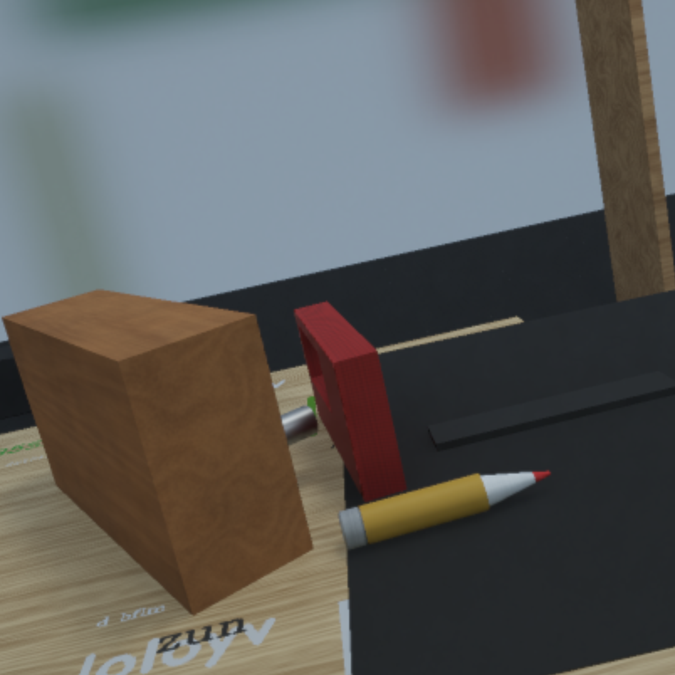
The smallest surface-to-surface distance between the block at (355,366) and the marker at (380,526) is 3 cm.
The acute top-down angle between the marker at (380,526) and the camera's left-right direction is 7°.
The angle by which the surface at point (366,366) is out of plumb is 0°.
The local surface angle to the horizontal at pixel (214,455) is 90°.
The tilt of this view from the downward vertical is 76°.
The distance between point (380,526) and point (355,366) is 8 cm.
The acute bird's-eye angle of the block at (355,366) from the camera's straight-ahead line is 8°.
